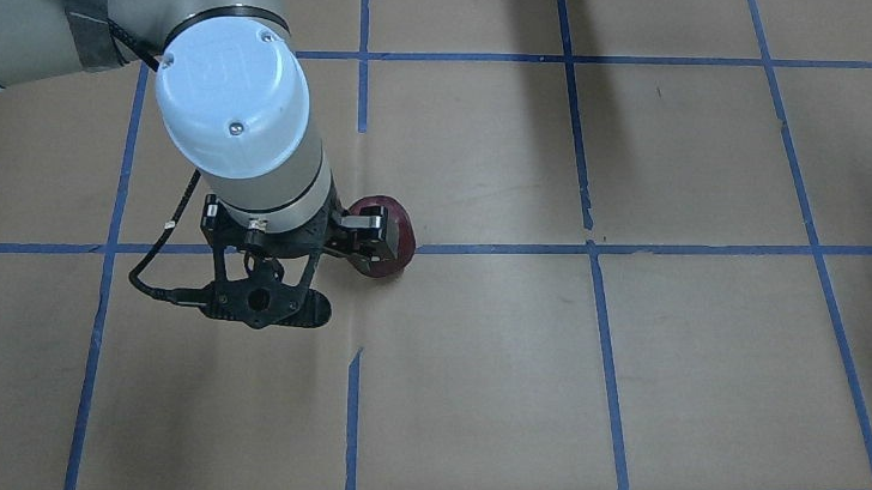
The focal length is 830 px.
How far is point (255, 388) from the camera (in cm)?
77.9
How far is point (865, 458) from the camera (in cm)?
77.4
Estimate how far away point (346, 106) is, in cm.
93.7
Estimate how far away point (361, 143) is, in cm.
91.0
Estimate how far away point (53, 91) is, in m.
0.929
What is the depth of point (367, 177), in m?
0.897
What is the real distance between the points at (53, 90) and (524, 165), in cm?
52.9
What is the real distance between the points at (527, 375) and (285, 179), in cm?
41.2
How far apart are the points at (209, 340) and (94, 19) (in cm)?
42.0
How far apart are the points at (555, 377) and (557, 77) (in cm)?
34.7
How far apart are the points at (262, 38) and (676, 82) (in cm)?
65.7
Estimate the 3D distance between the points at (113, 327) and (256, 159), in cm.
44.5
